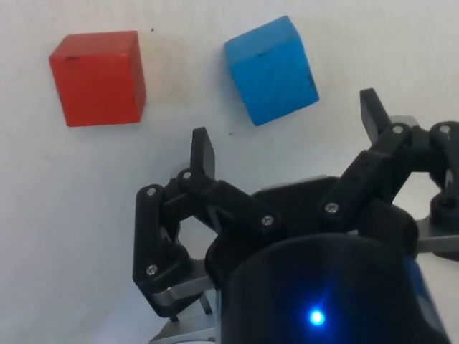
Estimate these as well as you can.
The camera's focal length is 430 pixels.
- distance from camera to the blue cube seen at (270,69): 28cm
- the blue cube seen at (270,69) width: 5cm
